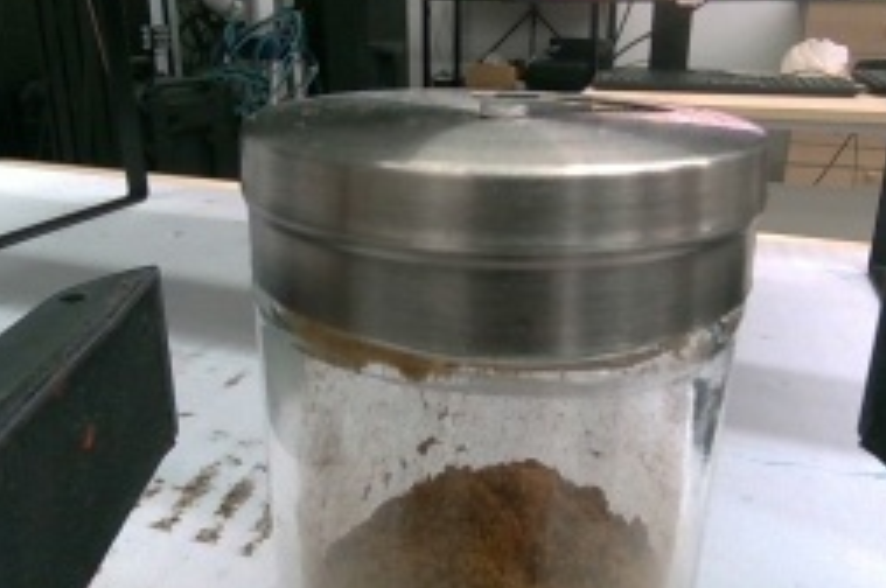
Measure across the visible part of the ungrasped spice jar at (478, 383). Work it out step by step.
Real size ≈ 4.1 cm
Opposite edges: (267, 383), (723, 383)
Apparent size = 723 − 267 = 456 px
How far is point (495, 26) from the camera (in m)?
3.241
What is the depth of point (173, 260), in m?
0.347
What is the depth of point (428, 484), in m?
0.062
